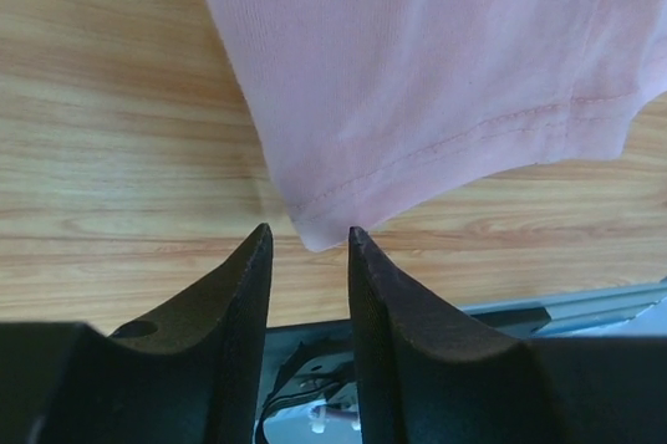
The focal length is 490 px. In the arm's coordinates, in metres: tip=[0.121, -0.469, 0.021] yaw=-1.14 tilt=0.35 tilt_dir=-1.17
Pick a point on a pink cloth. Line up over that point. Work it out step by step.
Pink cloth: pixel (434, 31)
Where the gripper would land: (308, 239)
Error right in the picture: about 0.031 m
Error up in the picture: about 0.065 m
Picture right, in the arm's axes = (cos(yaw), sin(yaw)) = (cos(-1.14), sin(-1.14)) = (0.418, -0.909)
Picture up, in the arm's axes = (-sin(yaw), cos(yaw)) = (0.909, 0.418)
Move = error right * picture right + error up * picture up = 0.031 * (0.418, -0.909) + 0.065 * (0.909, 0.418) = (0.072, -0.001) m
Goal = tip + move = (0.121, -0.469) + (0.072, -0.001) = (0.193, -0.470) m
Length of the move = sqrt(0.072^2 + (-0.001)^2) = 0.072 m
Lined up before the move (within 0.02 m)? 0.072 >= 0.02, so no
